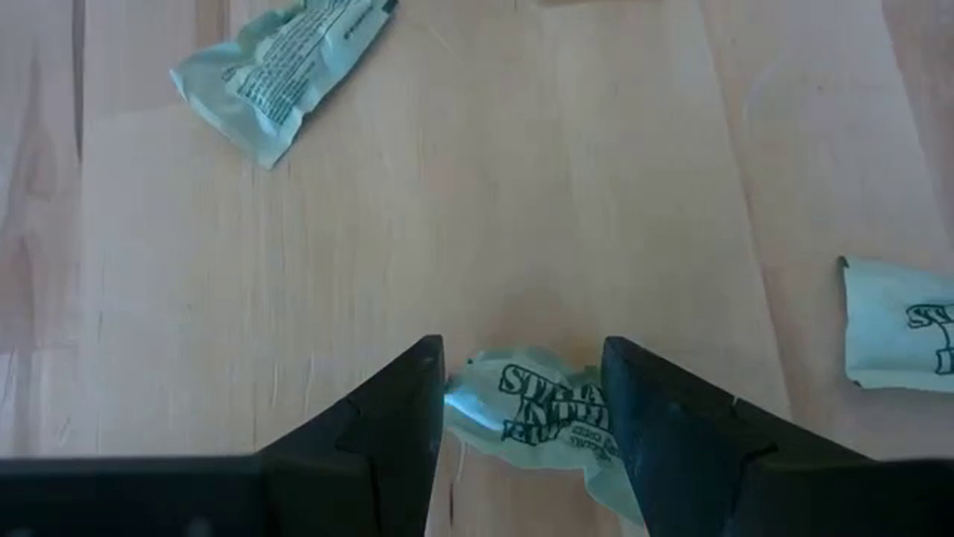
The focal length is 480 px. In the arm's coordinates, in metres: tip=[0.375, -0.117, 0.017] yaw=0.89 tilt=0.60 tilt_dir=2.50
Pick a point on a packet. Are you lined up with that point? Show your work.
Packet: pixel (538, 422)
Going straight down, the gripper lands at: (526, 357)
Offset right in the image ≈ 0.003 m
Offset up in the image ≈ -0.015 m
Image right, in the arm's axes = (cos(yaw), sin(yaw)) = (cos(0.89), sin(0.89)) = (0.629, 0.777)
Image up, in the arm's axes = (-sin(yaw), cos(yaw)) = (-0.777, 0.629)
Move = offset right × image right + offset up × image up = 0.003 × (0.629, 0.777) + (-0.015) × (-0.777, 0.629) = (0.014, -0.007) m
Goal = tip + move = (0.375, -0.117) + (0.014, -0.007) = (0.389, -0.124) m
Distance to move = √(0.014² + (-0.007)²) = 0.016 m
Lined up (within 0.02 m)? 0.016 < 0.02, so yes
